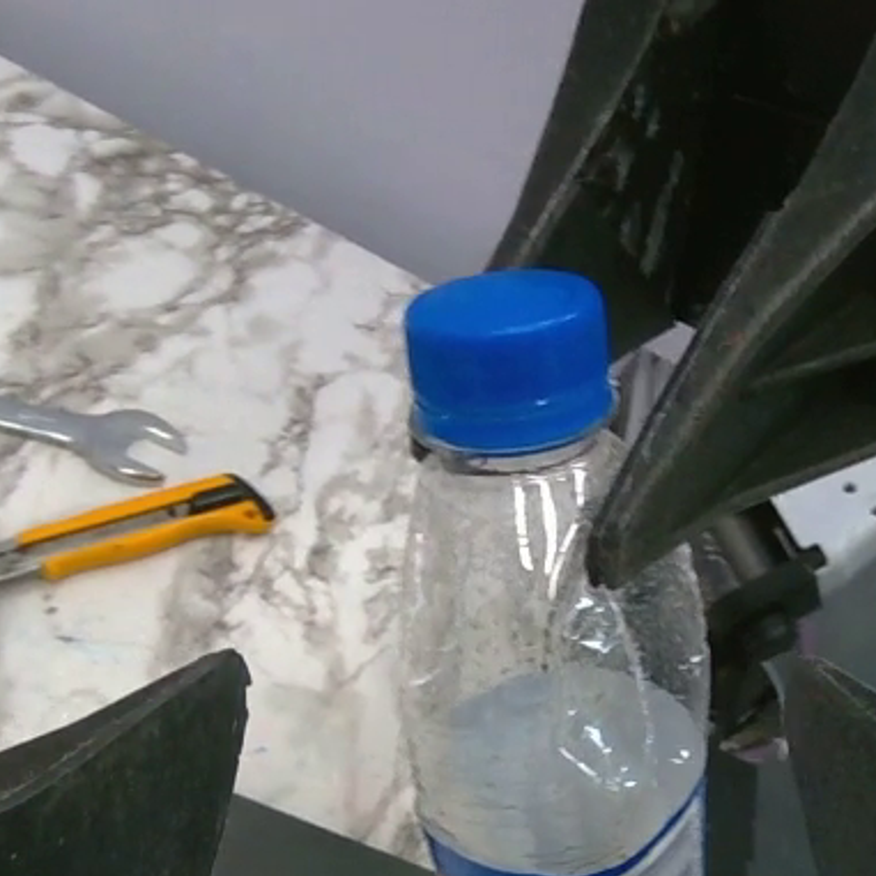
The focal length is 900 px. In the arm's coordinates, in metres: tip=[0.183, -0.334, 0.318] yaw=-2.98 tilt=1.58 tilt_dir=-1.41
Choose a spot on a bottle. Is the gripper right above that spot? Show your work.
Bottle: at (555, 688)
Where the gripper would land: (514, 677)
Gap right in the image ≈ 0.006 m
Gap up in the image ≈ -0.003 m
Image right, in the arm's axes = (cos(yaw), sin(yaw)) = (cos(-2.98), sin(-2.98)) = (-0.987, -0.161)
Image up, in the arm's axes = (-sin(yaw), cos(yaw)) = (0.161, -0.987)
Move = gap right × image right + gap up × image up = 0.006 × (-0.987, -0.161) + (-0.003) × (0.161, -0.987) = (-0.006, 0.002) m
New position = tip + move = (0.183, -0.334) + (-0.006, 0.002) = (0.177, -0.332) m
Distance to move = √((-0.006)² + 0.002²) = 0.006 m
Lined up (within 0.02 m)? 0.006 < 0.02, so yes
